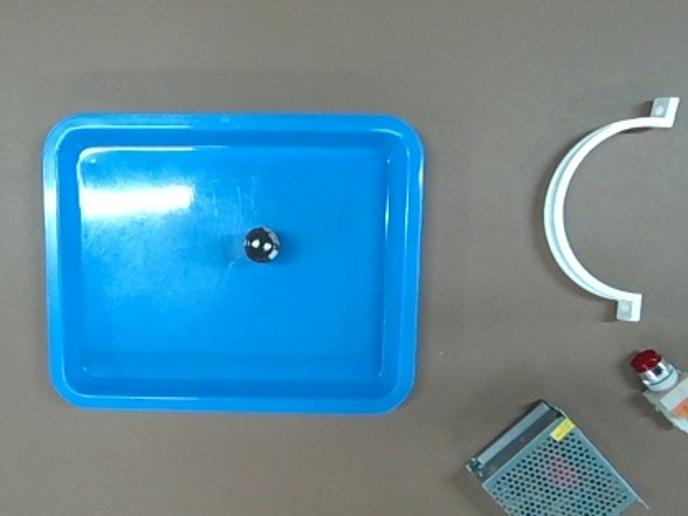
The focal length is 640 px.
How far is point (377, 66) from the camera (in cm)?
57.3
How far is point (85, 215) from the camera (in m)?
0.596
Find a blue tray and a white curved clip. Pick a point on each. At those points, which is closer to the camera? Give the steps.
Blue tray: pixel (169, 320), depth ≈ 60.9 cm
White curved clip: pixel (665, 106), depth ≈ 55.0 cm
Comparison: 55.0 < 60.9
Closer to the camera: white curved clip
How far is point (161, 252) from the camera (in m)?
0.600
